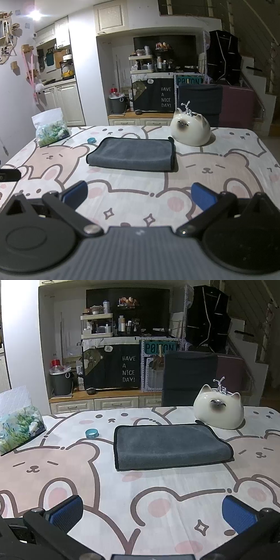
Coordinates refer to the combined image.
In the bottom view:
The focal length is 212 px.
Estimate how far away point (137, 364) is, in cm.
209.7
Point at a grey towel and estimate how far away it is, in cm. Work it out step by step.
Pixel: (170, 446)
Edges: (113, 448), (227, 442)
Span in the image = sqrt((227 - 113)^2 + (448 - 442)^2) = 114 px
True span ≈ 30.2 cm
Depth = focal length * true span / span in the image = 212 * 30.2 / 114 = 56.2 cm
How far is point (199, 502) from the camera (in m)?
0.42
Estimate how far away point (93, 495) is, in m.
0.42
